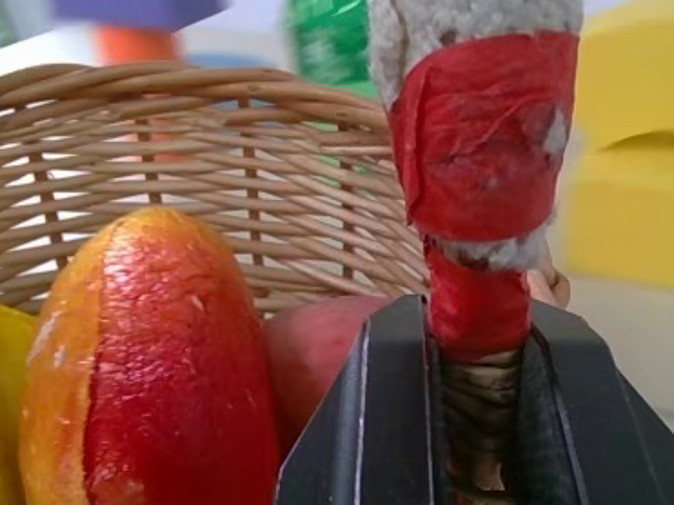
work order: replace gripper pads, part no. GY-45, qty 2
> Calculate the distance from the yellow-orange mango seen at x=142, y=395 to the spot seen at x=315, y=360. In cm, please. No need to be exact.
4 centimeters
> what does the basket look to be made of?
woven wicker or something like it
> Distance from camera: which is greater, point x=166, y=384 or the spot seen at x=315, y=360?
the spot seen at x=315, y=360
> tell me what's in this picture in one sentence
a dark gripper holds a worn red and whitish object over a woven basket with shiny red and orange fruit in it, with blurry colorful things in the background.
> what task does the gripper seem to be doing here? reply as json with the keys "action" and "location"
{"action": "holding a worn red and whitish object, either picking it up or putting it down", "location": "at a basket of fruit"}
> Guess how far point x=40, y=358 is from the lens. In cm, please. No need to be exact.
15 centimeters
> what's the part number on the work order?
the part number is GY-45.
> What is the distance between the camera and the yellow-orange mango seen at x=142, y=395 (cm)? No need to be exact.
14 centimeters
